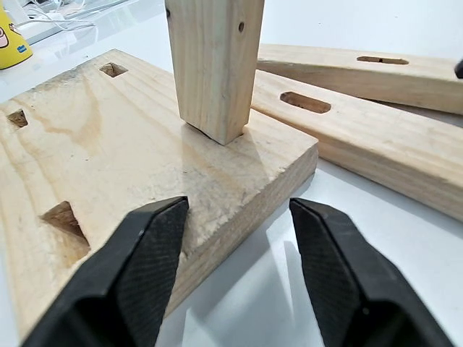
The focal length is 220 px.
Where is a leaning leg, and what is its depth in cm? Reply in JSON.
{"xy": [214, 66], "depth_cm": 9.0}
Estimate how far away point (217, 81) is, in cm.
9.4
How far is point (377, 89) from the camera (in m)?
0.150
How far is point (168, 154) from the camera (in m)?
0.115
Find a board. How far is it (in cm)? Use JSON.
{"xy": [108, 136], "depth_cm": 13.2}
